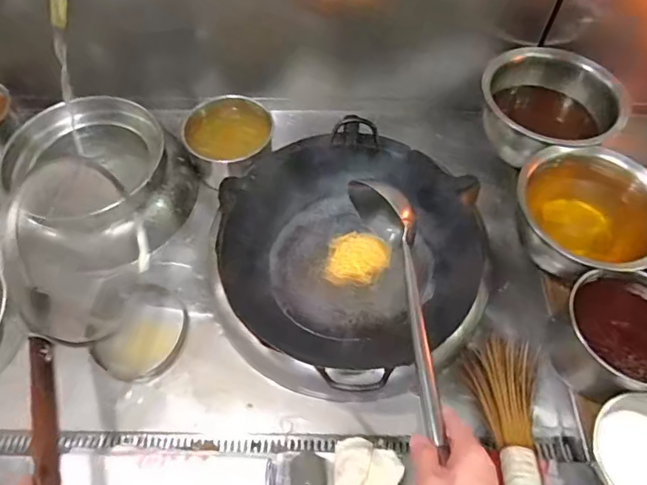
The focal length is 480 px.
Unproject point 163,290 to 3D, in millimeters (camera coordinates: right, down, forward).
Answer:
(-313, 94, 944)

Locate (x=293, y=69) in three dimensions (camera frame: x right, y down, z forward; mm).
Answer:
(-84, -477, 1337)

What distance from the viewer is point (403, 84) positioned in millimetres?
1325

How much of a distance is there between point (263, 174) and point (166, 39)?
0.558 meters

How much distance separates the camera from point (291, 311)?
83.1 centimetres

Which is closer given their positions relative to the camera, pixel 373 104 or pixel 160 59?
pixel 160 59

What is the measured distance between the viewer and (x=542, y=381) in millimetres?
869

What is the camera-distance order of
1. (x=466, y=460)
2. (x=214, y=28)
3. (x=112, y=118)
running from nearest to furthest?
1. (x=466, y=460)
2. (x=112, y=118)
3. (x=214, y=28)

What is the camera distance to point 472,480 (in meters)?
0.449

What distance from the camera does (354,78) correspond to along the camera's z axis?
1.349 m

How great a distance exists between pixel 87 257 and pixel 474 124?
0.862 metres

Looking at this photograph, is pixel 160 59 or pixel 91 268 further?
pixel 160 59

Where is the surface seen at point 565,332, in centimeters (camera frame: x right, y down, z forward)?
(40.9, 15.2, 82.0)

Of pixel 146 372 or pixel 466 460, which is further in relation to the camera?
pixel 146 372

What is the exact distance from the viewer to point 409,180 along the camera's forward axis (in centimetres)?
89.9

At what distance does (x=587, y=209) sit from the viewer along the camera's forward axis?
35.59 inches

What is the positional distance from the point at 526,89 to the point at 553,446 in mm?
726

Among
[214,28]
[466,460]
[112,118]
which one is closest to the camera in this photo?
[466,460]

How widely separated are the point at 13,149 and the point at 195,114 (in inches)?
14.67

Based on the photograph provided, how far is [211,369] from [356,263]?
1.067 feet

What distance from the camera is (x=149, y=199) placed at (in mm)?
1001

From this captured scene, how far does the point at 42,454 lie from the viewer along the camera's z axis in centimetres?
56.5

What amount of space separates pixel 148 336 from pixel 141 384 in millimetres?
87
